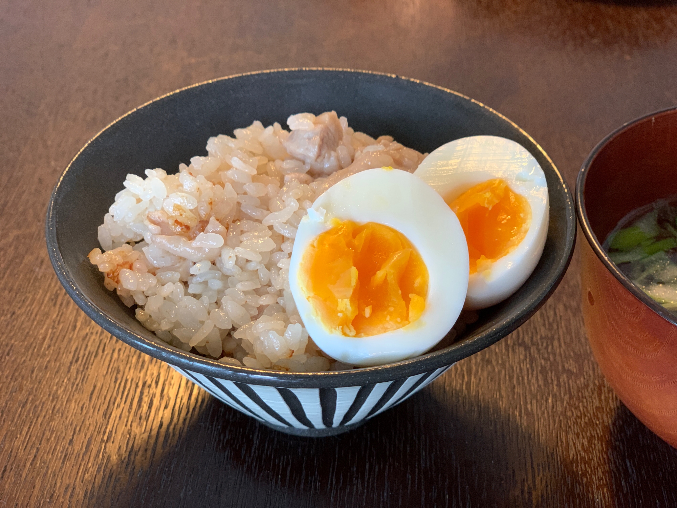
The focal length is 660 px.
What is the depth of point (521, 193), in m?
0.189
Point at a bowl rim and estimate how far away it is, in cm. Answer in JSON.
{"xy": [317, 376], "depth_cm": 14.6}
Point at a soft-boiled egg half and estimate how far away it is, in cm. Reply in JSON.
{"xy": [378, 268], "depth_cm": 17.3}
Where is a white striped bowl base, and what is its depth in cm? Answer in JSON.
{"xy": [312, 402], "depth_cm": 16.4}
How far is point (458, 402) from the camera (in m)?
0.204
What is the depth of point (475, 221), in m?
0.193
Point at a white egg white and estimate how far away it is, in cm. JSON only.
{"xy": [420, 231], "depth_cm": 16.8}
